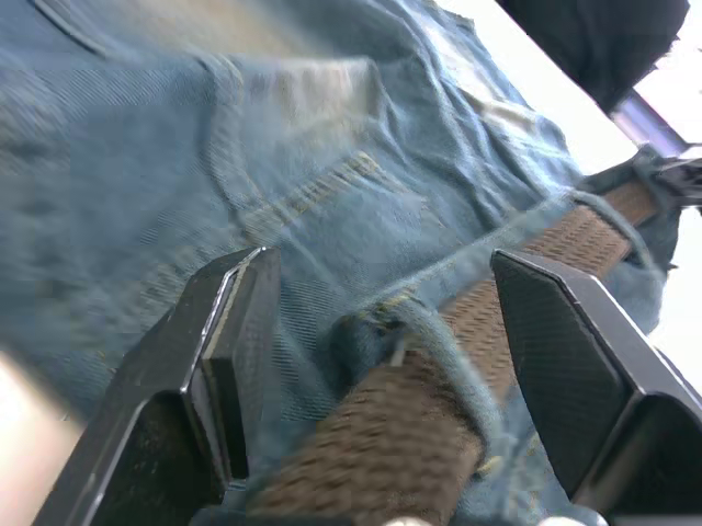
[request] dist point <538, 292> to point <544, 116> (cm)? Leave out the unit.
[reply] 40.7
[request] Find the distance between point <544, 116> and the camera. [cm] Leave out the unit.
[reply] 42.1
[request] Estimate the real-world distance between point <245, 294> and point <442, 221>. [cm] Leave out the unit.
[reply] 16.6
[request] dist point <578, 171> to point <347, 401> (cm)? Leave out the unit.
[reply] 34.7
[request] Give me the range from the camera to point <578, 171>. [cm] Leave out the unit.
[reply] 37.4
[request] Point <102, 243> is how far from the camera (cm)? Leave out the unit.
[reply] 12.2
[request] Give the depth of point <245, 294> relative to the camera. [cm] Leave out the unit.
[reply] 7.1
